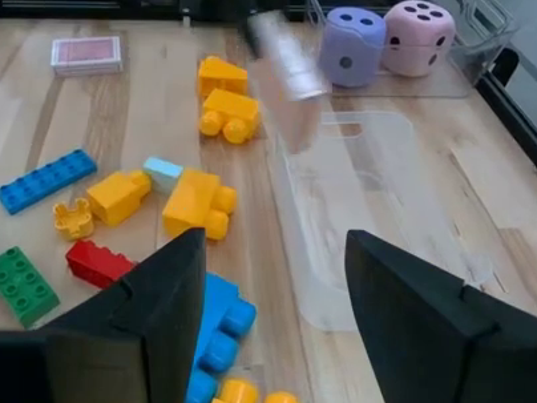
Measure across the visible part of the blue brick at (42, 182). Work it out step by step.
True size ≈ 9.5 cm
Endpoints: (2, 203), (90, 159)
Size in the image = √((90 − 2)² + (203 − 159)²) = 98 px
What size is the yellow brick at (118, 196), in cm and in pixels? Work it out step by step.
True size ≈ 6.2 cm
Endpoints: (93, 212), (148, 178)
Size in the image = √((148 − 93)² + (212 − 178)²) = 65 px
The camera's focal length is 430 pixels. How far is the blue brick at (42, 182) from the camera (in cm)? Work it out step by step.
Distance from the camera = focal length × true size ÷ size in the image = 430 × 9.5 ÷ 98 = 41.7 cm
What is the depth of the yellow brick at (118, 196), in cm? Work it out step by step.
Distance from the camera = focal length × true size ÷ size in the image = 430 × 6.2 ÷ 65 = 41.0 cm
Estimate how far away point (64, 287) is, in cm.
37.4
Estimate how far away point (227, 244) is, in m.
0.416
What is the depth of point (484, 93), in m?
0.613
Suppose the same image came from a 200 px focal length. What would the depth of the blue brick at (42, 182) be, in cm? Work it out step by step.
Distance from the camera = focal length × true size ÷ size in the image = 200 × 9.5 ÷ 98 = 19.4 cm
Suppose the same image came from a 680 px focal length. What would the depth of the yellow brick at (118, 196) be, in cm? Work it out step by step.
Distance from the camera = focal length × true size ÷ size in the image = 680 × 6.2 ÷ 65 = 64.9 cm
